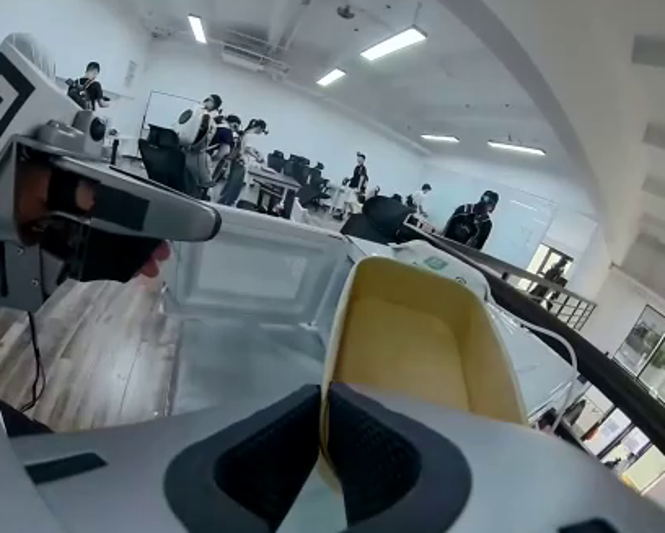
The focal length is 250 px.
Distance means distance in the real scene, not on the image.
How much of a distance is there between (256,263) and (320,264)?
0.139m

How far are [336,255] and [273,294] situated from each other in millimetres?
167

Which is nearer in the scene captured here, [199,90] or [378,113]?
[199,90]

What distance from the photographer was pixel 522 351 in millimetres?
317

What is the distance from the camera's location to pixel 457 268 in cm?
40.4

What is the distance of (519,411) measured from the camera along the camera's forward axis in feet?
0.405

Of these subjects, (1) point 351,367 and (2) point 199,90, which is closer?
(1) point 351,367

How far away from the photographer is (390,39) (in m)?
2.217

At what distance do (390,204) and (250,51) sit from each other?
556.4cm

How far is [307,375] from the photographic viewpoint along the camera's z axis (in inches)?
18.99

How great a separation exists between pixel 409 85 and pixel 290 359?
6.058 metres

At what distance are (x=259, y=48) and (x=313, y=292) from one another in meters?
6.159

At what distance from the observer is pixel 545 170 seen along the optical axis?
13.219 feet

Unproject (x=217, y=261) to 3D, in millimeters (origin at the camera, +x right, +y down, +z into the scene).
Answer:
(-225, -9, 458)

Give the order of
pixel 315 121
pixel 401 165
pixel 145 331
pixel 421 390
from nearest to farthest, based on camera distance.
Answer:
pixel 421 390 → pixel 145 331 → pixel 315 121 → pixel 401 165

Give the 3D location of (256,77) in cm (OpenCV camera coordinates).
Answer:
(-166.1, -418.0, 450.9)

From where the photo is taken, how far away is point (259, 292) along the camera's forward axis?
530 millimetres

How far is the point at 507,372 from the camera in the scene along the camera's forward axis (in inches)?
5.53

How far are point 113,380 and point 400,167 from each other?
677.6 cm

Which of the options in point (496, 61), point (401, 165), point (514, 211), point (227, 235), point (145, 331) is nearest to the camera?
point (227, 235)

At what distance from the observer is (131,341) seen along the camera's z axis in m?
1.117

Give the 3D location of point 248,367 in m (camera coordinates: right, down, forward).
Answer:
(-0.161, 0.197, 0.447)

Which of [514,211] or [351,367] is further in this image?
[514,211]
